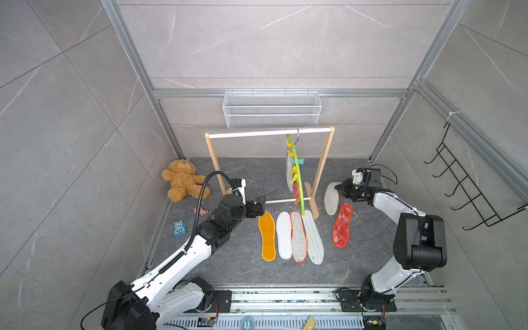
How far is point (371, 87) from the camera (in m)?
0.933
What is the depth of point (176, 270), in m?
0.462
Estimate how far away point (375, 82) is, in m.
0.920
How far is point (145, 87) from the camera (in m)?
0.893
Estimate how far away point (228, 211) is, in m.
0.571
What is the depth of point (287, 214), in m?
0.990
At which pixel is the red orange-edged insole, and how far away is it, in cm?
(341, 227), 94.6 cm
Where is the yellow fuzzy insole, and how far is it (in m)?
(267, 228), 0.942 m
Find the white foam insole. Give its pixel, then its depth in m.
(285, 237), 0.906 m
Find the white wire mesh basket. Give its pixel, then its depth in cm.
(247, 113), 95.1 cm
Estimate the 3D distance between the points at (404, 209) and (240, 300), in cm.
65.1
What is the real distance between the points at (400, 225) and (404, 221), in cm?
2.0
